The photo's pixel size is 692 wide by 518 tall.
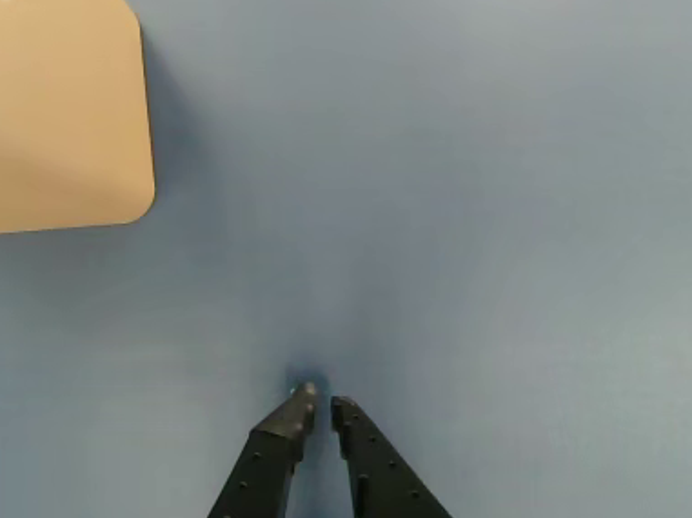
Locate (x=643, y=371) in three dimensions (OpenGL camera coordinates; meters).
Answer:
(0.101, -0.039, -0.161)

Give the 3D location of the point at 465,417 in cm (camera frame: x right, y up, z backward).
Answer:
(4.1, -5.6, -15.6)

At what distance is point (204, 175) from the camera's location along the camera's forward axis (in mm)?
158

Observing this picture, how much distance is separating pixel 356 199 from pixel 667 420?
0.13 m

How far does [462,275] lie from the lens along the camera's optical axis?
160 mm

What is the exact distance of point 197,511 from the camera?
0.15 m

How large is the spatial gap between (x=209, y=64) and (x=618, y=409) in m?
0.19

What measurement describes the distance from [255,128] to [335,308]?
70 millimetres

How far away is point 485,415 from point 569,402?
29mm

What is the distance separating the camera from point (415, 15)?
16.8cm

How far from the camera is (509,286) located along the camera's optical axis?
0.527 ft

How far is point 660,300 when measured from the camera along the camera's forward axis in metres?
0.16

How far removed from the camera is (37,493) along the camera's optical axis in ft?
0.47

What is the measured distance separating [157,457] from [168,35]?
151mm

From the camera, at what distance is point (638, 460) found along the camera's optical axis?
0.518 ft

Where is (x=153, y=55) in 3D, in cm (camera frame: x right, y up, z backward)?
(-6.9, 7.2, -16.1)

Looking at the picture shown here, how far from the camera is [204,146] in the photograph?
15.9 cm

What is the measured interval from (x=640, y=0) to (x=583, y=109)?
43mm
